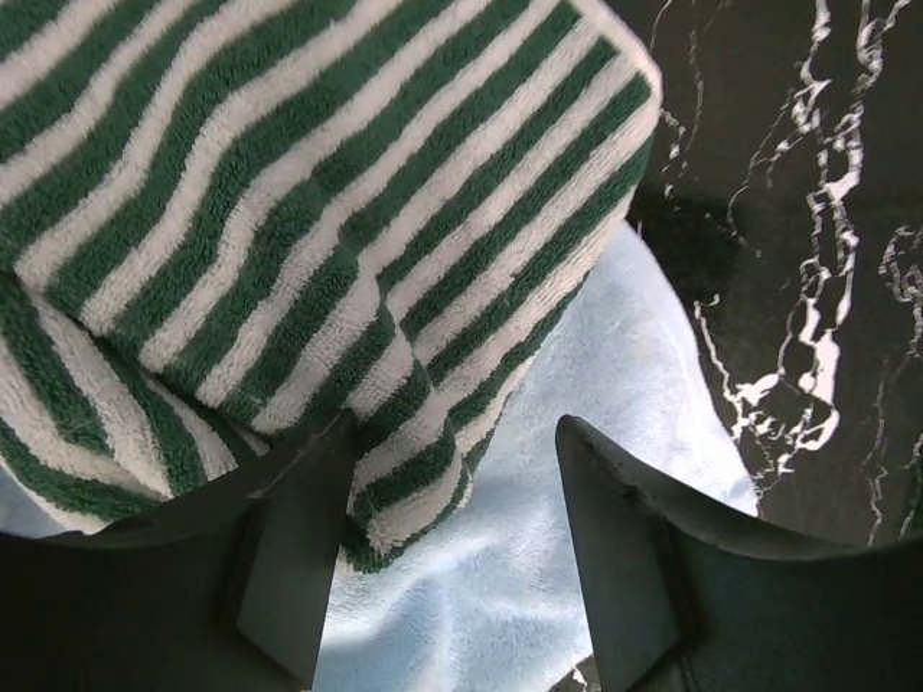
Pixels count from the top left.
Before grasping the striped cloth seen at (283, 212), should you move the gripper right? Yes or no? no
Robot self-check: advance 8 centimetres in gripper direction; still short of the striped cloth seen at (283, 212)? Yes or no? no
